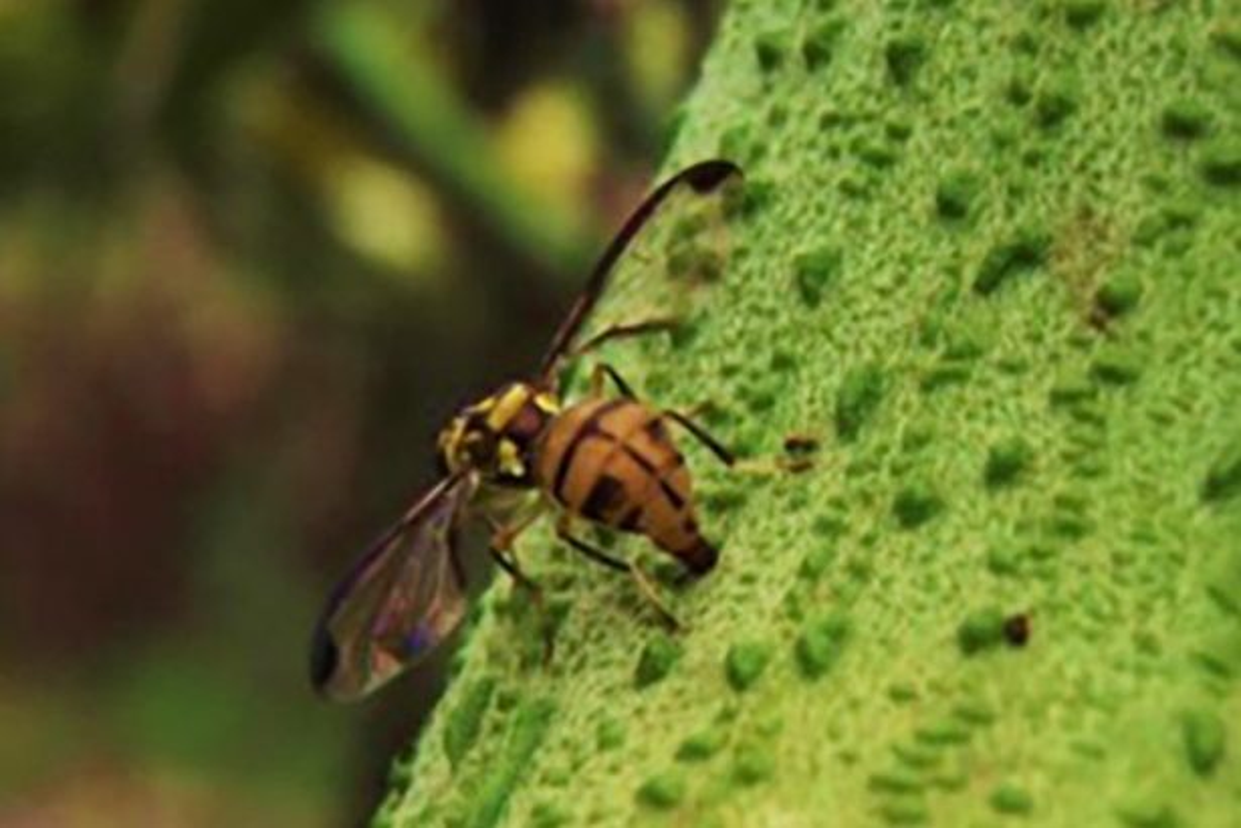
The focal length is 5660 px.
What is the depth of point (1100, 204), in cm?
10.6
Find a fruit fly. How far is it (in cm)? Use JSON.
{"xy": [525, 483], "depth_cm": 11.1}
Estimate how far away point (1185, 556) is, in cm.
9.9
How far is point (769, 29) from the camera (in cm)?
11.5
